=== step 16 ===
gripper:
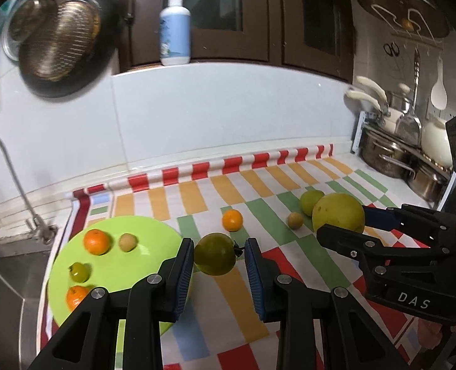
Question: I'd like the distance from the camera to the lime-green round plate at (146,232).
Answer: roughly 27.0 centimetres

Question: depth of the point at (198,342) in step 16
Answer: roughly 15.1 centimetres

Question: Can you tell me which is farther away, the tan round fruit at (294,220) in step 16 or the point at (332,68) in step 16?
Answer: the point at (332,68) in step 16

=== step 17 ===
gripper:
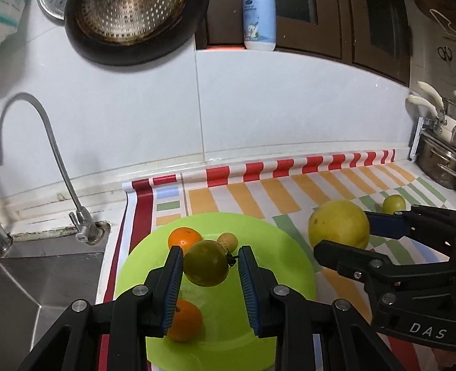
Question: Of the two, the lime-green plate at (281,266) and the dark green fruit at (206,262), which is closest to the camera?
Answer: the dark green fruit

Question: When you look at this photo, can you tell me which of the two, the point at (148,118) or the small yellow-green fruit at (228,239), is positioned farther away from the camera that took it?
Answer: the point at (148,118)

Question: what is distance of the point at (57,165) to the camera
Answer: roughly 30.6 centimetres

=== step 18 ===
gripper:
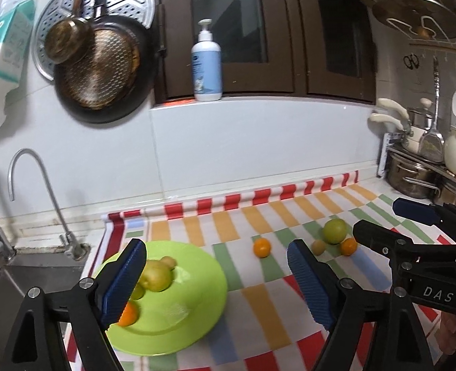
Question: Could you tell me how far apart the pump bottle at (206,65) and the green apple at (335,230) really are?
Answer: roughly 41.0 centimetres

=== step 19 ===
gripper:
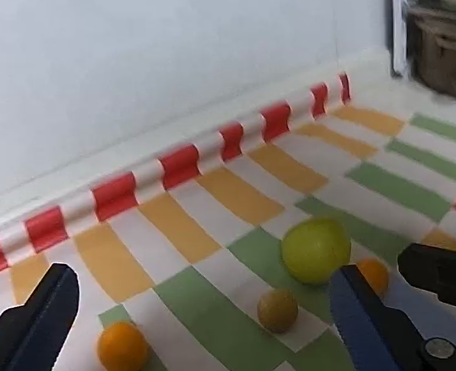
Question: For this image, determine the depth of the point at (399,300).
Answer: roughly 25.2 centimetres

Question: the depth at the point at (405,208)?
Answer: roughly 33.4 centimetres

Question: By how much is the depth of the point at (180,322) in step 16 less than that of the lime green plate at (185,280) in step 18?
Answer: 12.3 centimetres

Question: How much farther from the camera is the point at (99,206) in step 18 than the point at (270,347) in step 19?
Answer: 18.3 centimetres

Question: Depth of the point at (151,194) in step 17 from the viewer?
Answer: roughly 37.2 centimetres

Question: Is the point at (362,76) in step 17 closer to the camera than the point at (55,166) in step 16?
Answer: nope

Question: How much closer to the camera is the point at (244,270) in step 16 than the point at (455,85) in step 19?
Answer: 26.3 centimetres

